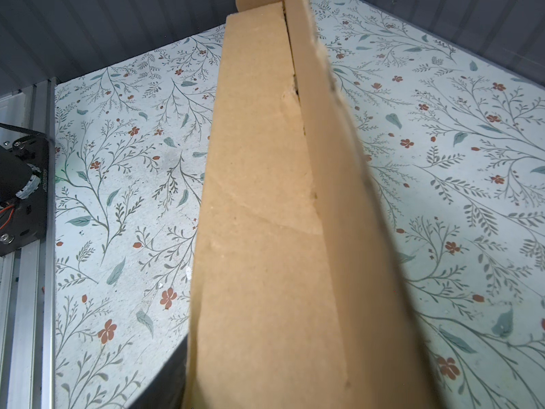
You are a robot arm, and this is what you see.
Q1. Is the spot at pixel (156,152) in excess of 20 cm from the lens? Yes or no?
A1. Yes.

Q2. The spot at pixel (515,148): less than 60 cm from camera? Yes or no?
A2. Yes.

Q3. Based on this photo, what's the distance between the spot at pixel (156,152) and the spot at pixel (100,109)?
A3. 18.2 cm.

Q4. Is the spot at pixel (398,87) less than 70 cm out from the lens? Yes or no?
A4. Yes.

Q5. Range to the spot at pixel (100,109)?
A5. 42.3 cm.

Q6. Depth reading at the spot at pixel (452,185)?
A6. 28.0 cm.

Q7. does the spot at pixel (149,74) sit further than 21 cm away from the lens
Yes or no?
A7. Yes.

